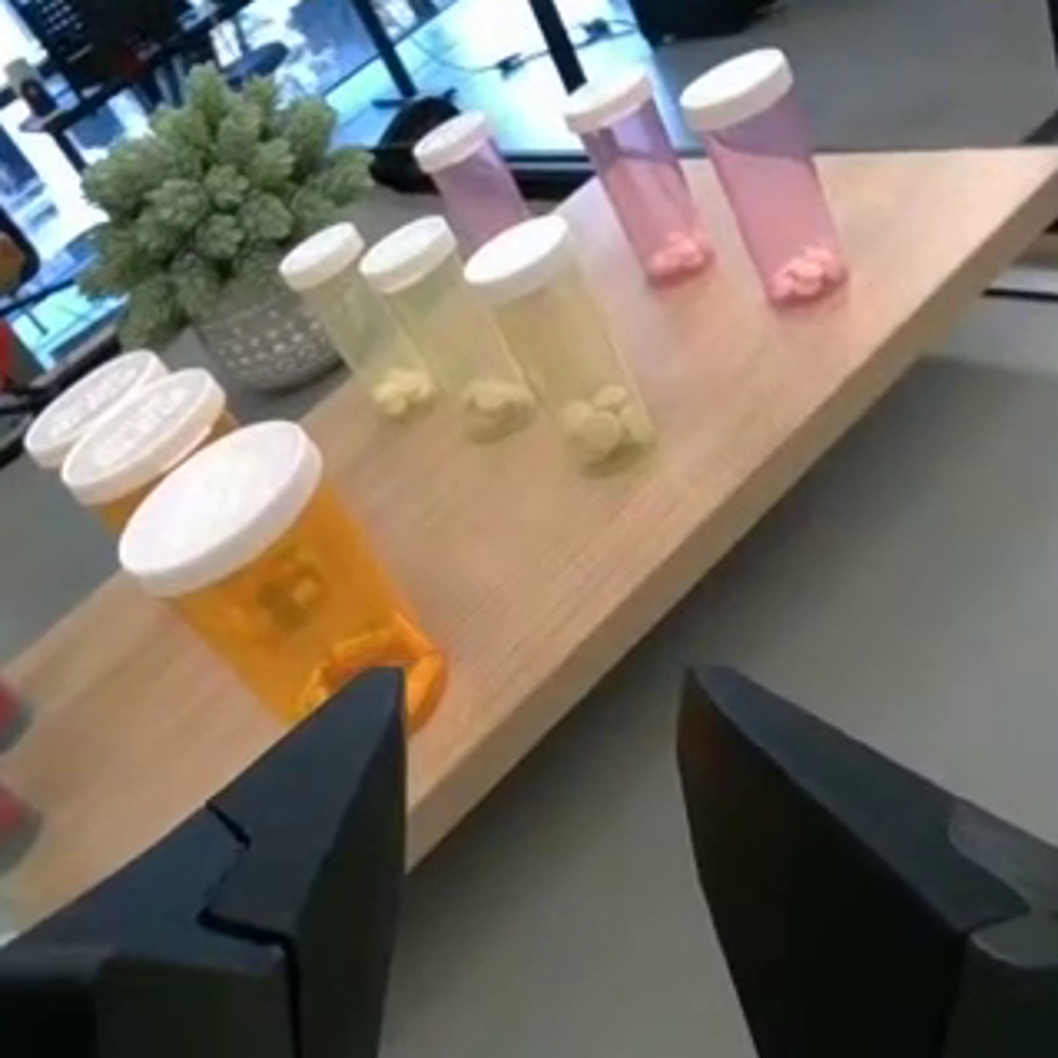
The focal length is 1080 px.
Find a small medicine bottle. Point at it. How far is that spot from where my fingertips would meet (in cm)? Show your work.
Where the fingertips would meet: pixel (571, 733), depth ≈ 10.9 cm
Small medicine bottle: pixel (247, 548), depth ≈ 20.2 cm
Forward = object depth - fingertip depth = 20.2 - 10.9 = 9.3 cm
Right of the fingertips ≈ -5.2 cm
Down from the fingertips ≈ -1.9 cm
Total distance = sqrt(forward^2 + right^2 + down^2) = sqrt(9.3^2 + (-5.2)^2 + (-1.9)^2) = 10.8 cm
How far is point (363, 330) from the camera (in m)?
0.342
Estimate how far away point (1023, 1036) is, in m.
0.053
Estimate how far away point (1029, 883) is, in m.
0.064
